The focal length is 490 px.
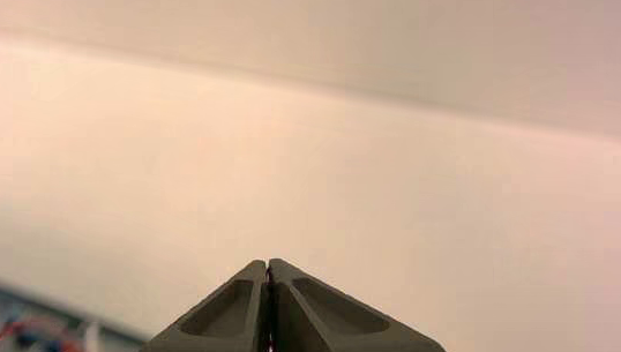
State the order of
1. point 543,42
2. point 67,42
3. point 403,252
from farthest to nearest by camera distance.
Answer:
1. point 67,42
2. point 543,42
3. point 403,252

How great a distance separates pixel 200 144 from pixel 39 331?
0.935ft

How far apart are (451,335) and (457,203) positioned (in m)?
0.146

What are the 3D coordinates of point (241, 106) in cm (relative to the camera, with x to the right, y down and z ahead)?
(-8.6, -8.5, 60.2)

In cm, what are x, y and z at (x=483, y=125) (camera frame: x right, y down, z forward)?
(19.9, -5.9, 61.1)

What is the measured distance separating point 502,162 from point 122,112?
44.3cm

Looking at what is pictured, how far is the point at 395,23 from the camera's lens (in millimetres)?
543

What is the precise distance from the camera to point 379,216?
515 millimetres

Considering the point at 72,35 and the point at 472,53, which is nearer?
the point at 472,53

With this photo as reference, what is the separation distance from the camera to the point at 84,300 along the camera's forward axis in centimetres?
42.6

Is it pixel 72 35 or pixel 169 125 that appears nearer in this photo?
pixel 169 125

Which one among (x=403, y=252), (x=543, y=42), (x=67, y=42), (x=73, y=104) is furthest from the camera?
(x=67, y=42)

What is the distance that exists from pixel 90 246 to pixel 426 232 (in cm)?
33.5

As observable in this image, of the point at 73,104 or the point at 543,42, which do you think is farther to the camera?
the point at 73,104

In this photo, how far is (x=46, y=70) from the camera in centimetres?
61.6

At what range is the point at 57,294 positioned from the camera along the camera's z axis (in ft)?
1.399

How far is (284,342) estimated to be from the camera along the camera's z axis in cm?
11.7

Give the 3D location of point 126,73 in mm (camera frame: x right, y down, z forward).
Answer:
(-244, -136, 625)

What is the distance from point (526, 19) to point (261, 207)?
321 millimetres

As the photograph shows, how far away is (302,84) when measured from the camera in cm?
62.5

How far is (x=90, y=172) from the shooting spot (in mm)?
518

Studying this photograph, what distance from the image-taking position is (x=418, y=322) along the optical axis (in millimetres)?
448

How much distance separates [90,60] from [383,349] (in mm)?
661
